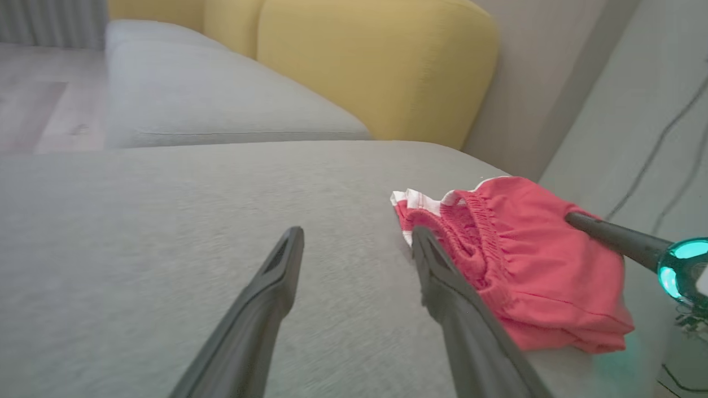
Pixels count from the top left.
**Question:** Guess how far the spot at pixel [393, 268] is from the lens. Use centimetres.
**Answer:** Roughly 21.4 centimetres.

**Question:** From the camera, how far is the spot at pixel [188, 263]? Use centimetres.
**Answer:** Around 17.4 centimetres.

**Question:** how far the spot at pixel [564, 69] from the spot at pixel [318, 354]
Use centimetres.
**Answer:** It comes to 86.3 centimetres.

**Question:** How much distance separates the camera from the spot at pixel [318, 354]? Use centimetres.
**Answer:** The depth is 14.7 centimetres.

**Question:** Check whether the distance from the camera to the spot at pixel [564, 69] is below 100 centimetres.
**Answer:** yep

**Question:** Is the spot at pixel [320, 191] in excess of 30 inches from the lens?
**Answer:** nope

